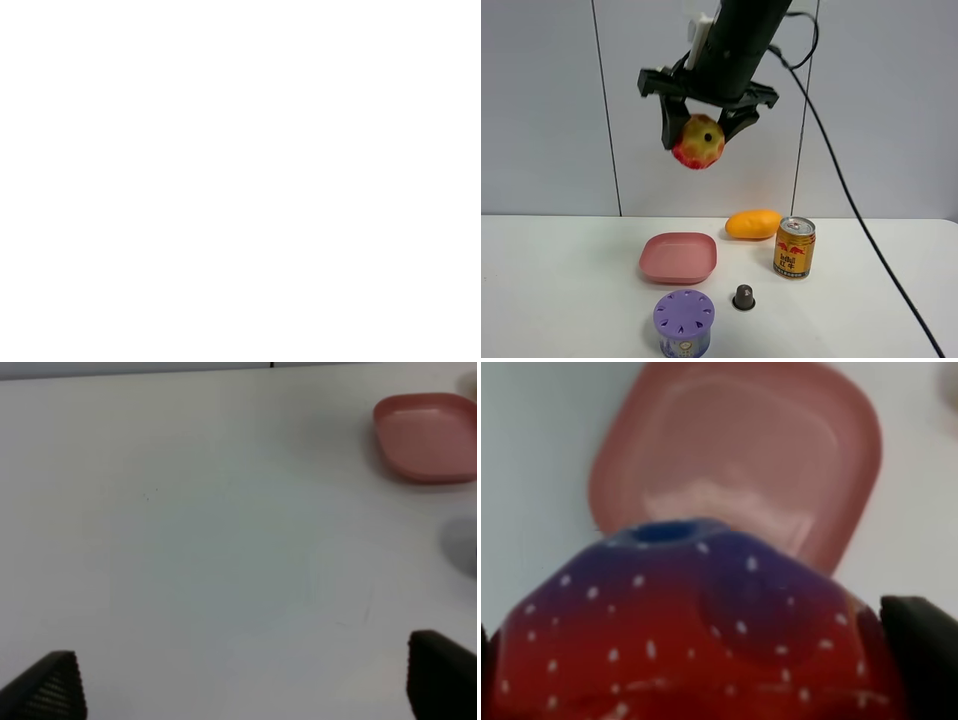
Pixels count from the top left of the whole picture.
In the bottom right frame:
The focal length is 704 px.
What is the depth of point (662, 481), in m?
0.379
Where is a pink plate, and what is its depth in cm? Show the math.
Pixel: (748, 429)
Edges: (614, 421), (878, 471)
Apparent span = √((878 - 614)² + (471 - 421)²) = 269 px
True span ≈ 14.0 cm
Depth = focal length × true span / apparent span = 704 × 14.0 / 269 = 36.6 cm
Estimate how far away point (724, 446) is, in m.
0.377
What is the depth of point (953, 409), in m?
0.368
